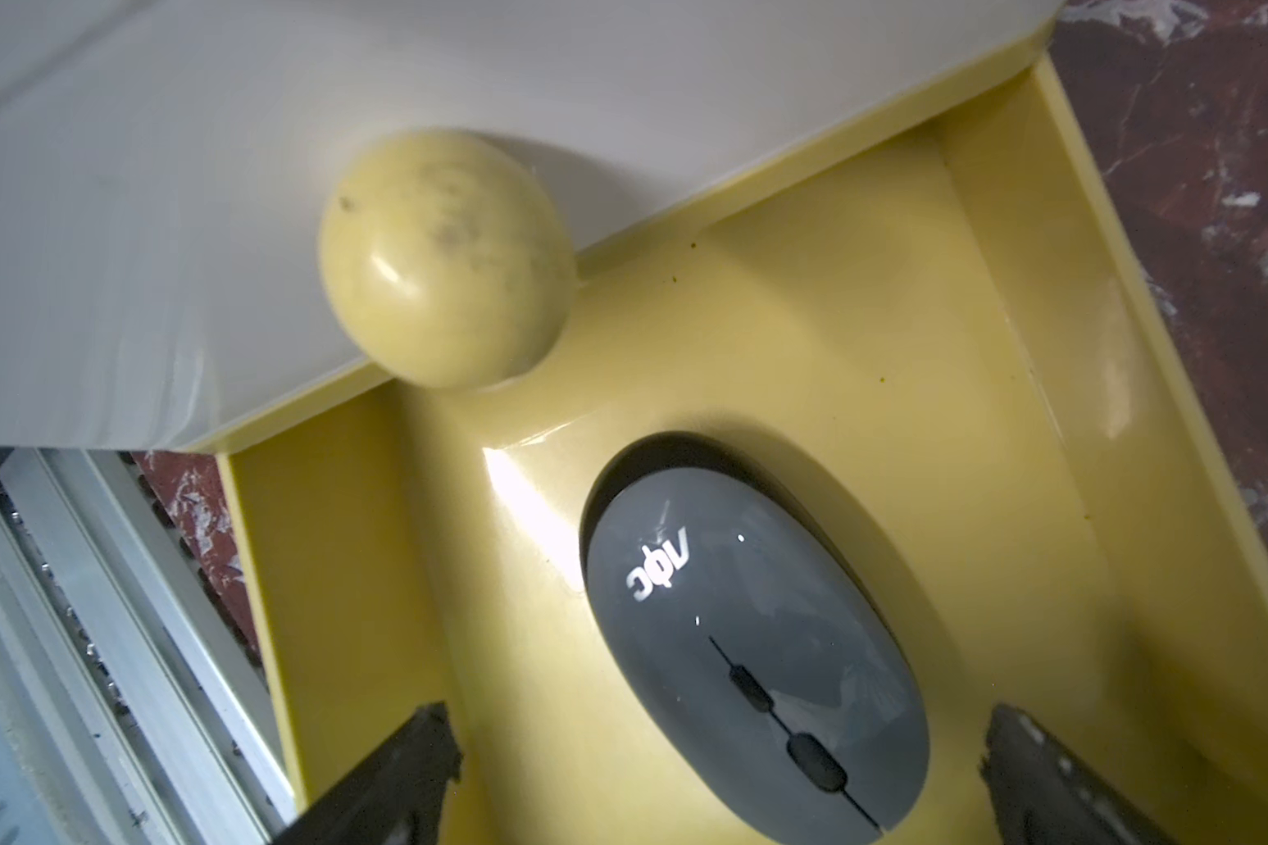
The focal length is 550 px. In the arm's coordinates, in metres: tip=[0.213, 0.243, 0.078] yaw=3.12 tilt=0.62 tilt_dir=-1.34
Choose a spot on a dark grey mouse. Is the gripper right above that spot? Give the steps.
Dark grey mouse: pixel (753, 671)
Going straight down, the gripper lands at: (744, 678)
Error right in the image ≈ 0.002 m
Error up in the image ≈ 0.002 m
Image right, in the arm's axes = (cos(yaw), sin(yaw)) = (cos(3.12), sin(3.12)) = (-1.000, 0.022)
Image up, in the arm's axes = (-sin(yaw), cos(yaw)) = (-0.022, -1.000)
Move = error right × image right + error up × image up = 0.002 × (-1.000, 0.022) + 0.002 × (-0.022, -1.000) = (-0.002, -0.002) m
Goal = tip + move = (0.213, 0.243) + (-0.002, -0.002) = (0.211, 0.241) m
Length of the move = √((-0.002)² + (-0.002)²) = 0.003 m
Lined up (within 0.02 m)? 0.003 < 0.02, so yes
